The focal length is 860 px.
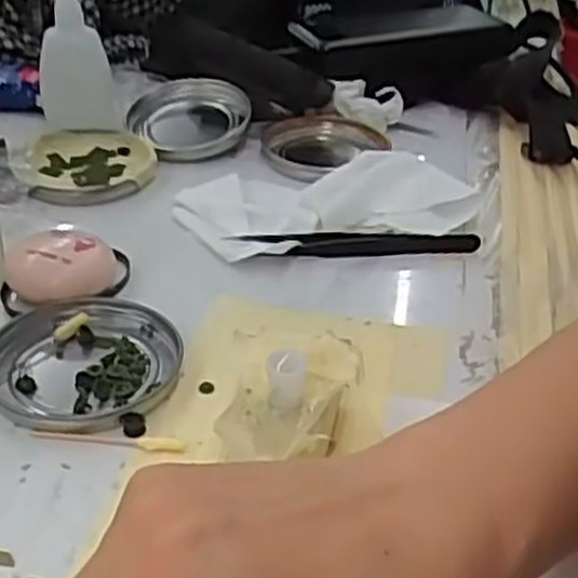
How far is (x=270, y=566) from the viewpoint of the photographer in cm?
16.1

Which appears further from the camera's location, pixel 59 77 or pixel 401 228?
pixel 59 77

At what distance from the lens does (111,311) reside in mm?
383

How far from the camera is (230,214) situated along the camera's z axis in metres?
0.464

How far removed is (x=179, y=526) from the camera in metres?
0.163

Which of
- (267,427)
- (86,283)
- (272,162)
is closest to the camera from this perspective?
(267,427)

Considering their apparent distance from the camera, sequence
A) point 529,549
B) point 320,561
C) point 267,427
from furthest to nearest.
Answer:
point 267,427 > point 529,549 > point 320,561

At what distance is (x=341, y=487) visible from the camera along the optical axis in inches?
7.57

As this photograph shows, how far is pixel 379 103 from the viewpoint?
0.578 meters

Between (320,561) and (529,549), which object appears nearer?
(320,561)

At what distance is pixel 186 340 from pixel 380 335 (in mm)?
87

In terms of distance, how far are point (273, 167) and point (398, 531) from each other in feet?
1.180

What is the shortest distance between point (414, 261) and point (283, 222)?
7.1 centimetres

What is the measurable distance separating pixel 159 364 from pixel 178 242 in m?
0.097

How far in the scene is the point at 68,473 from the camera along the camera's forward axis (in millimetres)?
307

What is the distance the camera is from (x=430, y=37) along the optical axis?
620mm

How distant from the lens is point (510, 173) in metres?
0.516

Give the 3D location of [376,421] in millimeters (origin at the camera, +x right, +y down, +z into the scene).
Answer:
(35, 53, 338)

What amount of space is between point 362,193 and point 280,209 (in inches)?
1.81

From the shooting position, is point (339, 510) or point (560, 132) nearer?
point (339, 510)

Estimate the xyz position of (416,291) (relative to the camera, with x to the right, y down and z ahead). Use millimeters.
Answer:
(62, 1, 420)

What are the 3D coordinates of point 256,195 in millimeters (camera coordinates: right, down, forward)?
(-18, -53, 486)

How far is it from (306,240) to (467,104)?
242 mm
